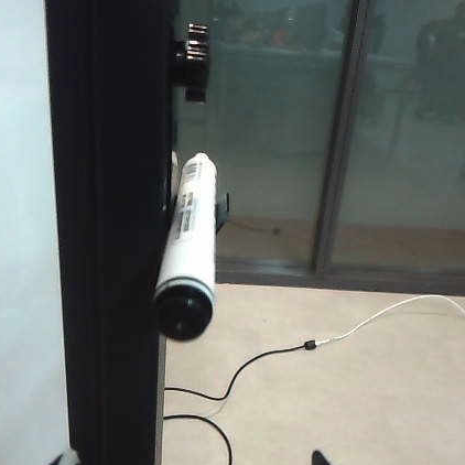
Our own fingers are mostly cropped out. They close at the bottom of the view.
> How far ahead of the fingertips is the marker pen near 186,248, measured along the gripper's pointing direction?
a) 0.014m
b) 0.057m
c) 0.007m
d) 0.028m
b
